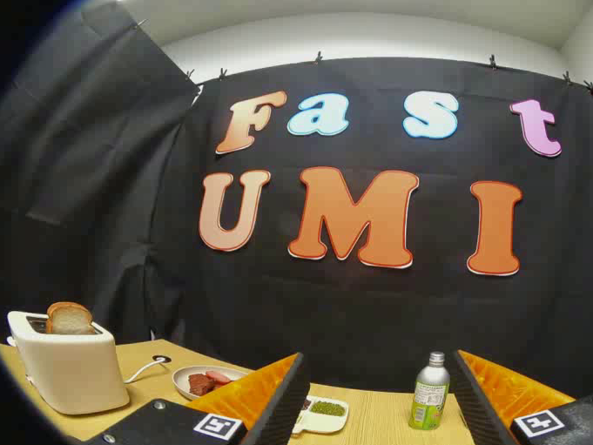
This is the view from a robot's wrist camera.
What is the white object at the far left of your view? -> It is a toaster.
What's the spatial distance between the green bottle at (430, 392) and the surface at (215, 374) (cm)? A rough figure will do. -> around 47 cm
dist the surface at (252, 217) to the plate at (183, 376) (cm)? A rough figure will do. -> around 64 cm
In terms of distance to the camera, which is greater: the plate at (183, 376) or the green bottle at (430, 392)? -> the plate
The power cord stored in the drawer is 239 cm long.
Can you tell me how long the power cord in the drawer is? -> The power cord in the drawer is 239 cm long.
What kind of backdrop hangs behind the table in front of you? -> A black cloth hangs behind the table, with large colourful letters on it.
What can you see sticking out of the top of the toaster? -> A slice of bread
